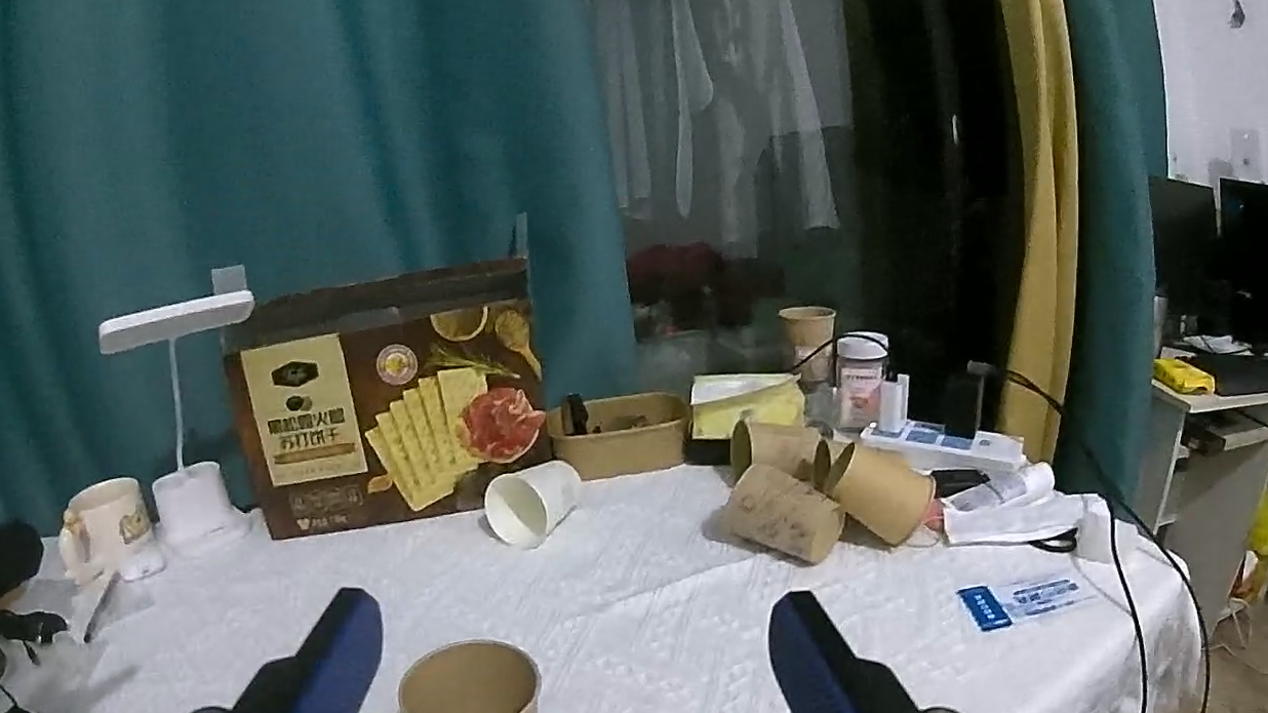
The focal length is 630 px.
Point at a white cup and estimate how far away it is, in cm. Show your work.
Pixel: (524, 507)
Edge pixels: (487, 519), (579, 494)
Size in pixels = √((579 - 487)² + (519 - 494)²) = 95 px
True size ≈ 9.3 cm
Depth = focal length · true size / size in pixels = 630 · 9.3 / 95 = 61.7 cm
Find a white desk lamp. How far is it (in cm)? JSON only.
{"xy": [200, 520], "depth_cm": 63.8}
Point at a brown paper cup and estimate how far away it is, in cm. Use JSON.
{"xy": [468, 697], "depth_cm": 32.9}
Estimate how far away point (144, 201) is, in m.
0.581
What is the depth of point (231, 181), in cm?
60.7
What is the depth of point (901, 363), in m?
1.219
